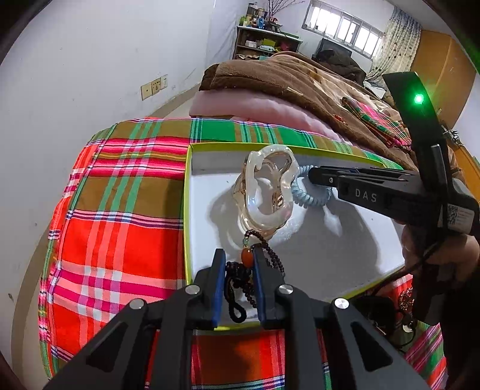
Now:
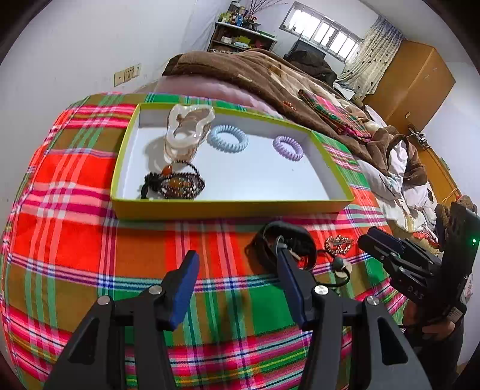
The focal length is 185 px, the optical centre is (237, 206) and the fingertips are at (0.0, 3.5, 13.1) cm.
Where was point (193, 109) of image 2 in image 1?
[267, 153]
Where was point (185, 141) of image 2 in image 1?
[277, 218]
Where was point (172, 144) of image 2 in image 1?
[258, 222]
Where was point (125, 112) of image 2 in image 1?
[167, 149]
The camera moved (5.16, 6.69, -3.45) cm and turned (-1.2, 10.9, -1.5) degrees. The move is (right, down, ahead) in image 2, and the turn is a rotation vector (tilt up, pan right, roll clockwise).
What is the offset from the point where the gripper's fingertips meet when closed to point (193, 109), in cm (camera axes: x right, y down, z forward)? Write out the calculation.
Same point in image 1: (267, 153)
Lens distortion: too large to triangulate
Estimated depth ≈ 20.0 cm
Right of the camera ≈ -5.4 cm
Down from the camera ≈ -11.9 cm
From the fingertips = (right, down, depth) - fingertips = (-5.4, -11.9, 20.0) - (0.0, 3.5, 13.1) = (-5.4, -15.4, 6.9) cm
Between the fingers? no
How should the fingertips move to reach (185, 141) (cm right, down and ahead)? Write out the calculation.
Same point in image 1: (277, 218)
Lens distortion: small
With the camera's turn undone = (277, 218) rotated by (1.2, -10.9, 1.5) degrees = (241, 214)
Parallax in y = 214 - 141 = 73 px
Pixels from centre = 214 - 206 = 8 px
Depth = (focal length · move down - pixels from centre · move ahead) / parallax = (185 · 6.69 - 8 · (-3.45)) / 73 = (1237.65 - (-27.6)) / 73 = 1265.25 / 73 = 17.3 cm
Right of the camera ≈ -5.2 cm
Down from the camera ≈ -6.6 cm
From the fingertips = (right, down, depth) - fingertips = (-5.2, -6.6, 17.3) - (0.0, 3.5, 13.1) = (-5.2, -10.1, 4.2) cm
Between the fingers? no
